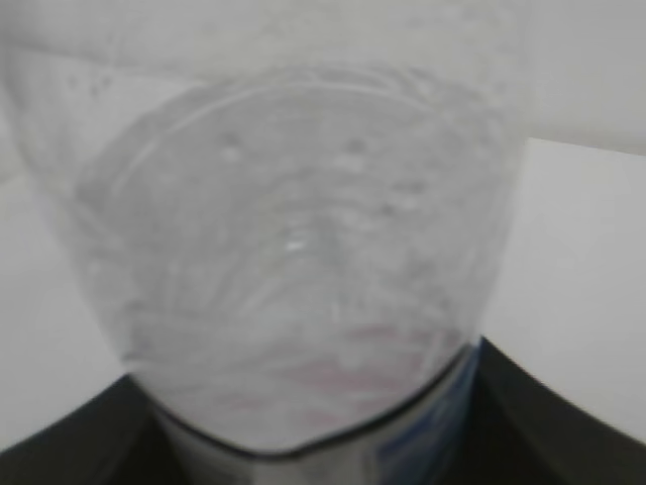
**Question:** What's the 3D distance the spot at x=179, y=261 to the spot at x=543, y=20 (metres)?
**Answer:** Around 0.259 m.

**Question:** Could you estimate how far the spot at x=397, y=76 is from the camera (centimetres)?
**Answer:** Roughly 38.6 cm.

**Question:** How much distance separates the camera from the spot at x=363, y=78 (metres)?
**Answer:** 0.395 m, roughly.

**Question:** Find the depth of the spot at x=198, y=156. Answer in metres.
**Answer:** That's 0.364 m.

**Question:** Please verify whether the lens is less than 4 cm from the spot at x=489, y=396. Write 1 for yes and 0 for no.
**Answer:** 0

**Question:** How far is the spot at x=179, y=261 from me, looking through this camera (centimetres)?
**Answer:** It's 27.9 cm away.

